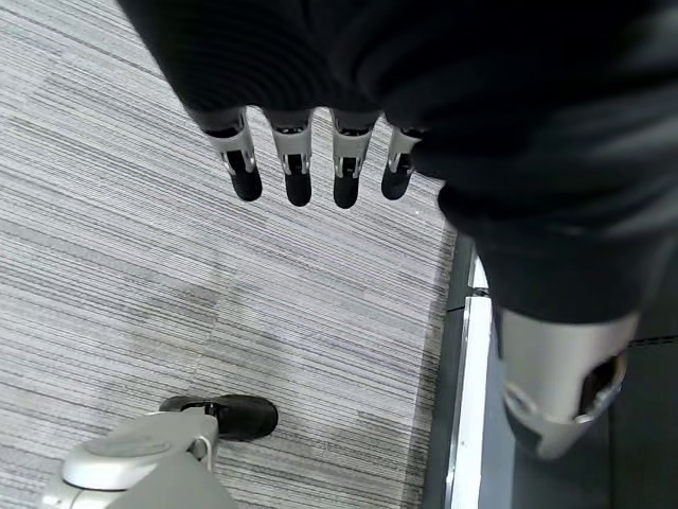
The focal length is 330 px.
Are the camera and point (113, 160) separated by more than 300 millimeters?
Yes.
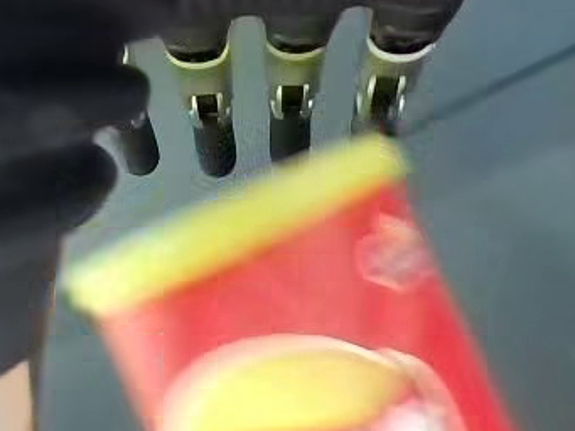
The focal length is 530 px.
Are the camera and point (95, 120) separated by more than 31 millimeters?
Yes.
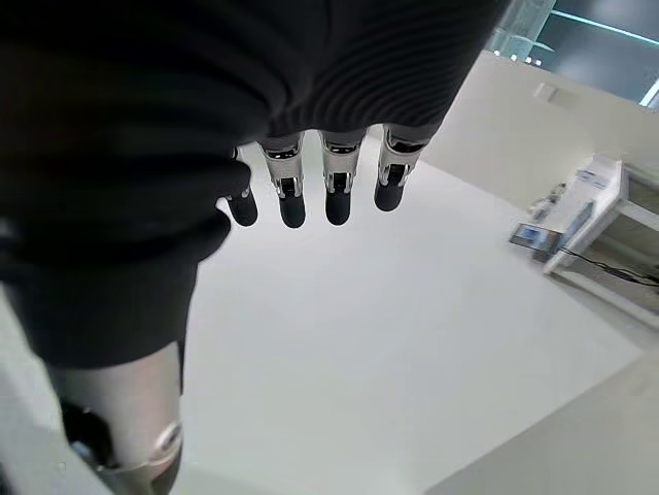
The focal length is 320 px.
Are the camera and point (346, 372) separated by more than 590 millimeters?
Yes.
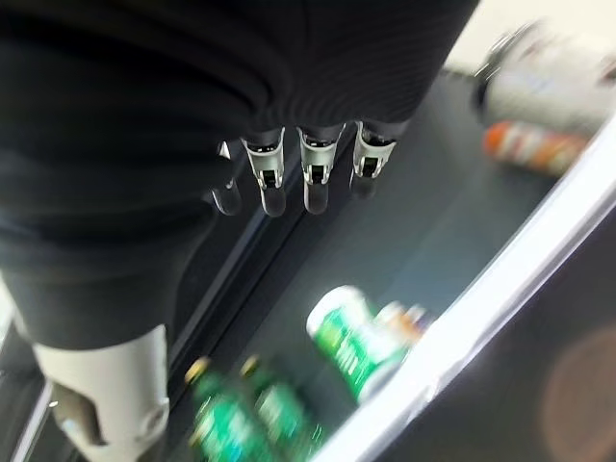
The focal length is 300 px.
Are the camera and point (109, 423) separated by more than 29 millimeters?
Yes.
